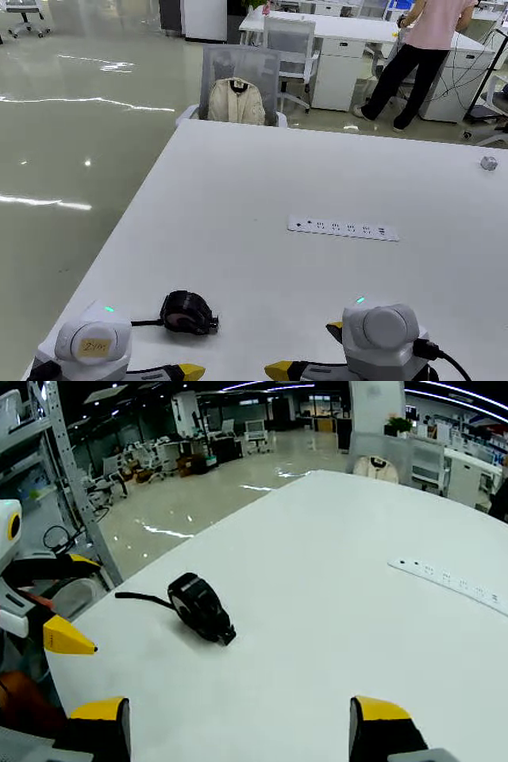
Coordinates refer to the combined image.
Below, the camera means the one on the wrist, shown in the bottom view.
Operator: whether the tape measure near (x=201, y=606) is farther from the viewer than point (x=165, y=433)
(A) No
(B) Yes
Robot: A
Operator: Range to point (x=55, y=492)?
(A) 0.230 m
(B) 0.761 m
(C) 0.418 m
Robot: B
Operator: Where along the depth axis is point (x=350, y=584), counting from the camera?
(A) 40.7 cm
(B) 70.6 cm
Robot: A
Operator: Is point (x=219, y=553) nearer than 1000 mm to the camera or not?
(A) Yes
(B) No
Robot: A
